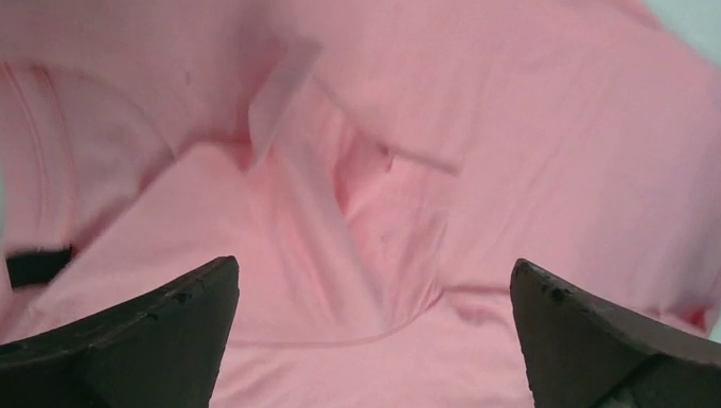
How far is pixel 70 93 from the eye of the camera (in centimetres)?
17.9

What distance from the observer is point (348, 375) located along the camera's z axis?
0.277 meters

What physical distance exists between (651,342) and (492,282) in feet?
0.771

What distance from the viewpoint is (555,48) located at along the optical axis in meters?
0.271

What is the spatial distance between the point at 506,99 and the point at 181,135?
179 mm

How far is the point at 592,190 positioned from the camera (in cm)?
32.3

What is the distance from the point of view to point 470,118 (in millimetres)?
260

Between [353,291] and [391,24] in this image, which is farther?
[353,291]

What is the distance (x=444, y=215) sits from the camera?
27.2 centimetres

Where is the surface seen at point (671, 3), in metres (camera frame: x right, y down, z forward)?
(0.213, -0.137, 0.302)

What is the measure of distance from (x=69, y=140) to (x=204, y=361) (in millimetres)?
117

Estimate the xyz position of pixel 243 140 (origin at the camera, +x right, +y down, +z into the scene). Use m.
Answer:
(-0.054, -0.029, 0.211)

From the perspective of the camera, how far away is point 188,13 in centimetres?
18.7

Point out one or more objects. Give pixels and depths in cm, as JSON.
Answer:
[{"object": "pink t-shirt", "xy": [402, 162], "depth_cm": 24.9}]

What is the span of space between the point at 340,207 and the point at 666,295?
35.1 cm

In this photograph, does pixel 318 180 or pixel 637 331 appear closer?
pixel 637 331

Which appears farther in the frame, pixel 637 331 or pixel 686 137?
pixel 686 137

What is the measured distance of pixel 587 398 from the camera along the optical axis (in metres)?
0.091
